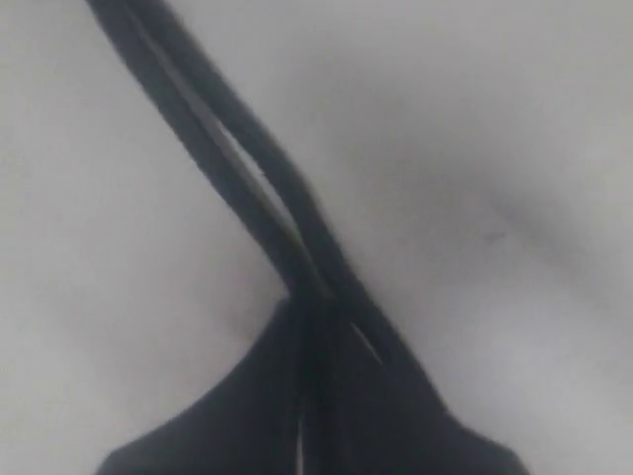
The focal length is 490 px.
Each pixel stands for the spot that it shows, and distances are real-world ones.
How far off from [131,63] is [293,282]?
5.7 cm

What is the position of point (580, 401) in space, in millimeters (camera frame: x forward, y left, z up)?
(113, -61, -43)

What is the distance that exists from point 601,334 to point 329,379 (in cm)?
6.5

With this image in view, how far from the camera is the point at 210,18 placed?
94 millimetres

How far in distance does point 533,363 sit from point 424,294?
0.029 meters

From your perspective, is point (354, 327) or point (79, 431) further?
point (79, 431)

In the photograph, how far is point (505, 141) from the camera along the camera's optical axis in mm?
97

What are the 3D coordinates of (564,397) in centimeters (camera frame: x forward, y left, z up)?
(11.2, -5.7, -4.2)

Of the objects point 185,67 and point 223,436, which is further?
point 185,67

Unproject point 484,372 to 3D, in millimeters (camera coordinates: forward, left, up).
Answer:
(111, -38, -35)

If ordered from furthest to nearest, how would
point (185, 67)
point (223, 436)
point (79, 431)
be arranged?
1. point (79, 431)
2. point (185, 67)
3. point (223, 436)

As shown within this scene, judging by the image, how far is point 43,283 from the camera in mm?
115

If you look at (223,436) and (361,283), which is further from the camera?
(361,283)

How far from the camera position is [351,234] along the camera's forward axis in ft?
0.348

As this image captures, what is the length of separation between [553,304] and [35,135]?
4.56 inches

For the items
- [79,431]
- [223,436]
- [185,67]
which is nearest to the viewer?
[223,436]

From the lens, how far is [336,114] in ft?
0.322

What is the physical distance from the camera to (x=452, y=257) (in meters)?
0.104

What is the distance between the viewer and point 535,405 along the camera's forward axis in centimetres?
11.3

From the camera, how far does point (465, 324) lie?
107 millimetres

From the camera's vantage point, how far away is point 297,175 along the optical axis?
103 mm

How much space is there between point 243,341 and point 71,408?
47mm
